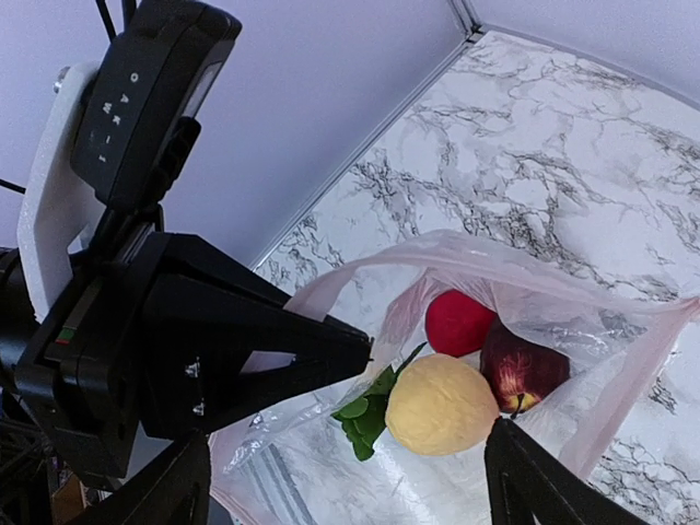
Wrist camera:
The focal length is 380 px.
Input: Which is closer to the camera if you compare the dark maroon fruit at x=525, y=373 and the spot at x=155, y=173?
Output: spot at x=155, y=173
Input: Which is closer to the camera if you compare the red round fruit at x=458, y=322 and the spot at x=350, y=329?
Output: spot at x=350, y=329
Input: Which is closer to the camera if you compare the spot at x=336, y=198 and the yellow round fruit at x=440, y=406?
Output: yellow round fruit at x=440, y=406
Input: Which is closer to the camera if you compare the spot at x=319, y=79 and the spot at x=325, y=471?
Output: spot at x=325, y=471
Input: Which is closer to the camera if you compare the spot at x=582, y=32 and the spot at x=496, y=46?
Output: spot at x=582, y=32
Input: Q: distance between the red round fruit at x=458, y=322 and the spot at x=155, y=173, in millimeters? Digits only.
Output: 294
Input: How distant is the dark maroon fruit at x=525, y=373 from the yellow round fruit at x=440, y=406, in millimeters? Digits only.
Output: 66
